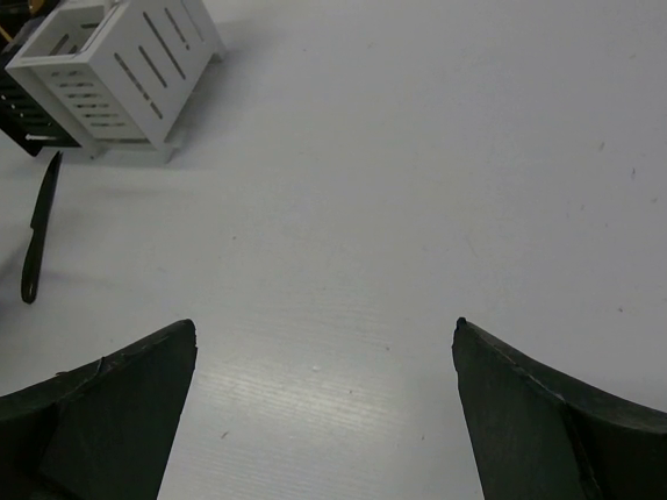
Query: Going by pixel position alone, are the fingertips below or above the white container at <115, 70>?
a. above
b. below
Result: b
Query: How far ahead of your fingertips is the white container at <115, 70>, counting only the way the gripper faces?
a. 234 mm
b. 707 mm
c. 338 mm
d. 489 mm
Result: c
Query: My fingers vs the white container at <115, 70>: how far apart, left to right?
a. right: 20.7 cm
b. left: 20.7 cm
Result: b
